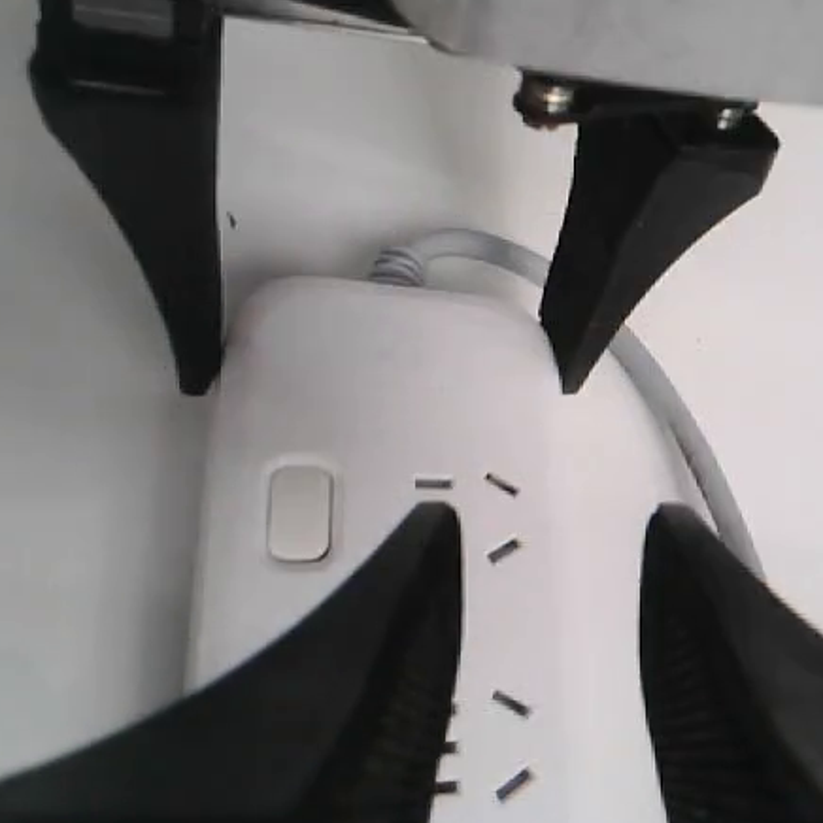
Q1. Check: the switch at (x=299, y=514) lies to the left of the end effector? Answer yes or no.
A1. yes

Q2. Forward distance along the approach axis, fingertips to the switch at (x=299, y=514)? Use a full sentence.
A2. The approach-axis offset between the TCP and the switch at (x=299, y=514) is 5.1 centimetres.

